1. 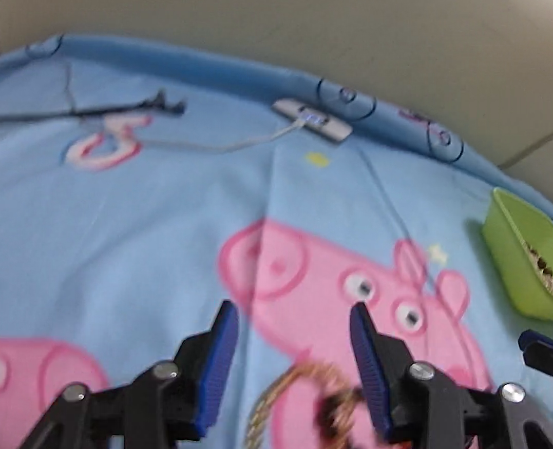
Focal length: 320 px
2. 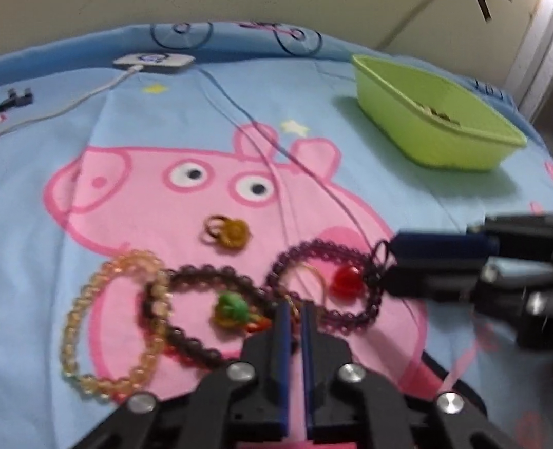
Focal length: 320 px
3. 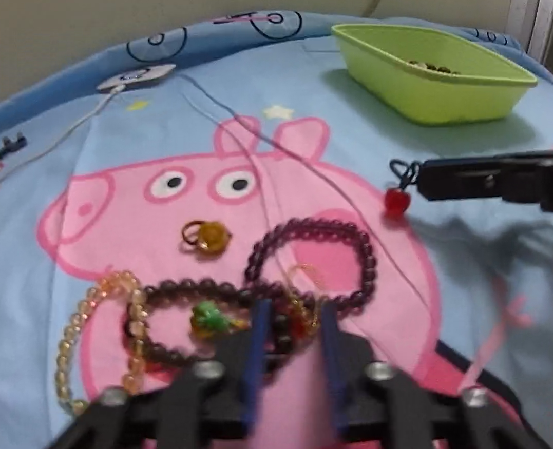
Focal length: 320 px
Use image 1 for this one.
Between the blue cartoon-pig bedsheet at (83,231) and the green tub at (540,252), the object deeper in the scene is the green tub.
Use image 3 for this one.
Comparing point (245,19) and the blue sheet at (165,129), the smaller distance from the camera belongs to the blue sheet at (165,129).
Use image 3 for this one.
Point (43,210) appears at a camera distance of 7.4 in.
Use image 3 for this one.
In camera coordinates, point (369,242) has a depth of 6.0 in.
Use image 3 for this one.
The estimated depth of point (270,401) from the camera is 4.2 in.
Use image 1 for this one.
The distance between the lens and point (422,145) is 15.6 in.
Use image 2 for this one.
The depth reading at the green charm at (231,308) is 5.2 in.
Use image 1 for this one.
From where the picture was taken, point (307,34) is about 13.5 in away.
